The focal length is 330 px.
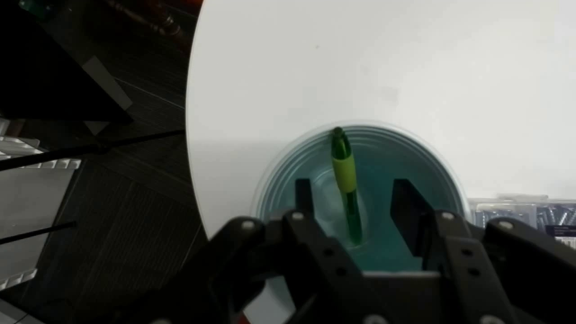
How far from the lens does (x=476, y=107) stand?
0.25 meters

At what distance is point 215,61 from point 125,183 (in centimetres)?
88.8

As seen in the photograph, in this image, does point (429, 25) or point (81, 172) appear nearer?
point (429, 25)

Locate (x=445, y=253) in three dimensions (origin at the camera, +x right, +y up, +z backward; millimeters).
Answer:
(45, -26, -96)

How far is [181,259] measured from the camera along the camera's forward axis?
994 mm

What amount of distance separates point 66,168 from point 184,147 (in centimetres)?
35.9

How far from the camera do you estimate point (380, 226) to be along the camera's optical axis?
0.804 ft

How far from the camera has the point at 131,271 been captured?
1.01 m

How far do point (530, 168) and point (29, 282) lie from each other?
4.371 feet

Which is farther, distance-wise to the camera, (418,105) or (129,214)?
(129,214)

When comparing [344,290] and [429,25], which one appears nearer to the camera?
[344,290]

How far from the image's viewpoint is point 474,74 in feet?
0.83

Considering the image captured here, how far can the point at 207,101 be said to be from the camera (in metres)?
0.28

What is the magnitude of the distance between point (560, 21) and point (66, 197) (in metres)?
1.23

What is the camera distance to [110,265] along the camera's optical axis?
1.02 meters

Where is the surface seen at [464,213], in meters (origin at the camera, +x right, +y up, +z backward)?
(0.073, -0.021, -0.139)

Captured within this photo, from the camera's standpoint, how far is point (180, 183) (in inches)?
39.60
